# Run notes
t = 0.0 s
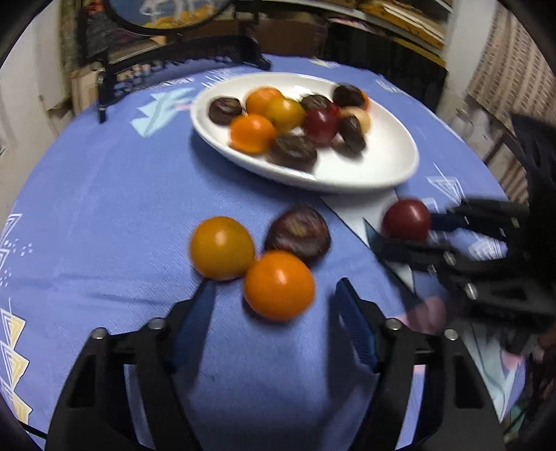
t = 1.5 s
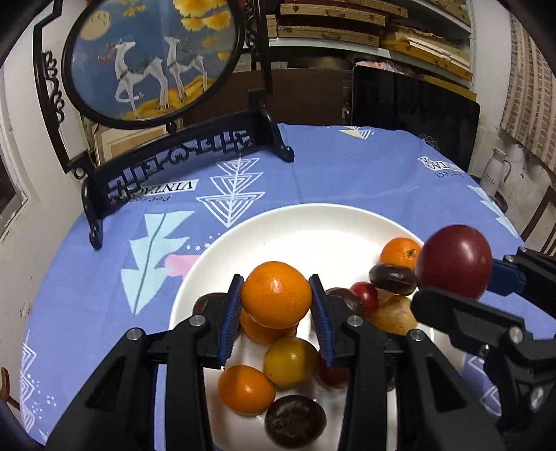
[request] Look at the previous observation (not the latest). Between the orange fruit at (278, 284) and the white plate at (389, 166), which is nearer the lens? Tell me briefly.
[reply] The orange fruit, I think.
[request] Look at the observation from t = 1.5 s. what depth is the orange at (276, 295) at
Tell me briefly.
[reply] Maybe 98 mm.
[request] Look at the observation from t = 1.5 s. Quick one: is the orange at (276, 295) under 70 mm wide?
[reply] yes
